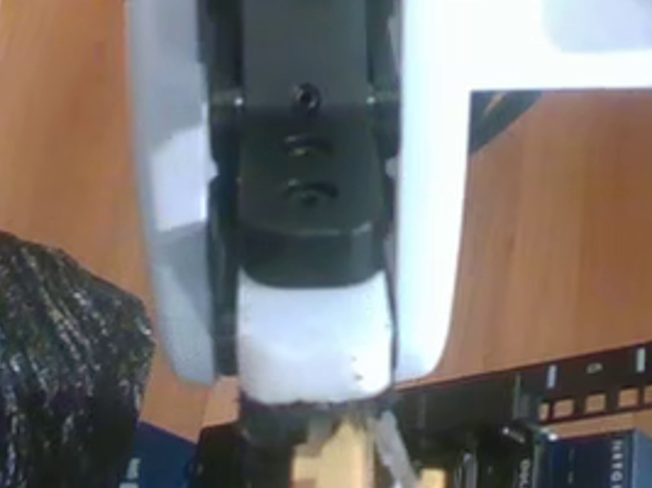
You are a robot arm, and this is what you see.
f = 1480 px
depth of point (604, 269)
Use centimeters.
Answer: Maybe 329.6 centimeters.
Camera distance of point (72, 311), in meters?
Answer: Point (72, 311) sits about 0.662 meters away.
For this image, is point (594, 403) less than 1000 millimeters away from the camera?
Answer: Yes
